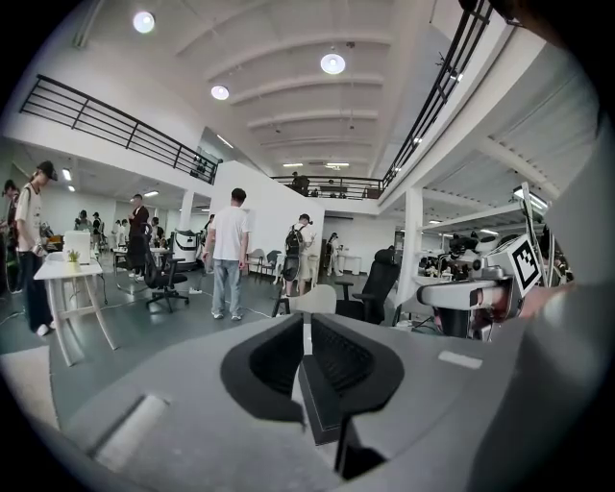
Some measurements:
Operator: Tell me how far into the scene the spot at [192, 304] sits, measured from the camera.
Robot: 183 cm
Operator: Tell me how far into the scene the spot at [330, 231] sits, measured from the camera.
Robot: 580 cm
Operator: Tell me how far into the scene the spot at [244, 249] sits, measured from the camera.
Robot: 175 cm
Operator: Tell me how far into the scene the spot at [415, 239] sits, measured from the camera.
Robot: 231 cm
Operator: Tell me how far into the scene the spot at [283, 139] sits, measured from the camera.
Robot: 631 cm
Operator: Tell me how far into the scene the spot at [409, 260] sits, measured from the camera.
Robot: 234 cm
